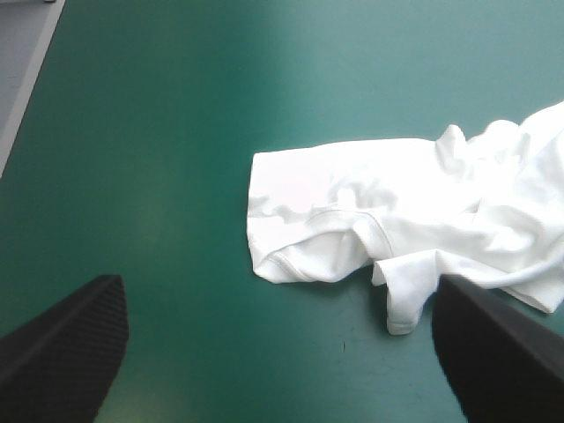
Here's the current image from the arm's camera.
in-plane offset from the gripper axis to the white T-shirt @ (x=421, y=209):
right: 13.5 centimetres / down: 9.0 centimetres
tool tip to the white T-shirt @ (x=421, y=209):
31.9 centimetres
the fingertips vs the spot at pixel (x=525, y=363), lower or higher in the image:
higher
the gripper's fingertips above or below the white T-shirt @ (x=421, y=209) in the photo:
below
